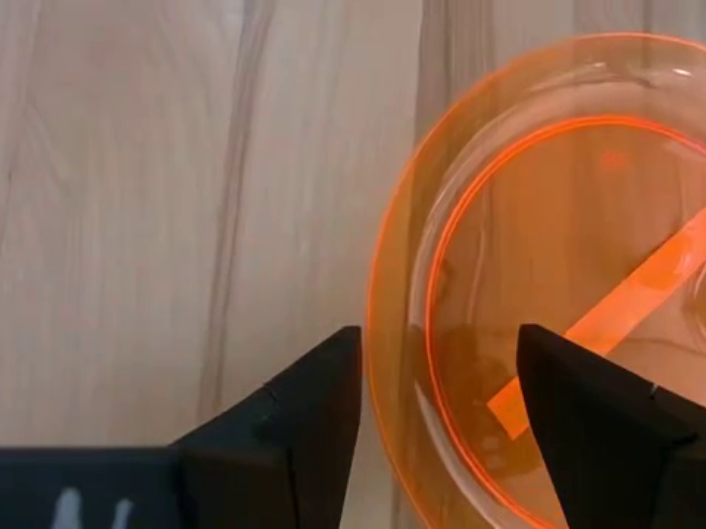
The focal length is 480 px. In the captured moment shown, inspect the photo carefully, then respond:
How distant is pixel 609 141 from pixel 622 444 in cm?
9.6

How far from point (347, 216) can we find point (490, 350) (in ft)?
0.16

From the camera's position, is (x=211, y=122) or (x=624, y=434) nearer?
(x=624, y=434)

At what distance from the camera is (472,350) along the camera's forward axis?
11.5 centimetres

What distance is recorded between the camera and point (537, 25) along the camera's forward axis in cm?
13.0

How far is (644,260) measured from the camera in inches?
4.86

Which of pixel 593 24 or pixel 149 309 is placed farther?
pixel 593 24

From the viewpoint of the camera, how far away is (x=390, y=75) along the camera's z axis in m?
0.12

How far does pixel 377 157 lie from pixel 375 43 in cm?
3.1

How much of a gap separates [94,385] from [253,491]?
7.1cm

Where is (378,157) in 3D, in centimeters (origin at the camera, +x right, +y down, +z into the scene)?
(0.7, -2.6, 11.9)

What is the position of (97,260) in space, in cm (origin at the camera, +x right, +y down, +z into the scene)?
(-5.5, -0.1, 10.8)

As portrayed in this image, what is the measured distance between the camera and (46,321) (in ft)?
0.34

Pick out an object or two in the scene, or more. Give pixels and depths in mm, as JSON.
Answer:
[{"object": "small translucent orange plate", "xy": [611, 279], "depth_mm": 121}]

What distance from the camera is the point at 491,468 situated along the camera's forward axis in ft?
0.36

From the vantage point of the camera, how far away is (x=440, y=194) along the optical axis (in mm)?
119

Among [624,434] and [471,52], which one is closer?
[624,434]

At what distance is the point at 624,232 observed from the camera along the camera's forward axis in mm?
124
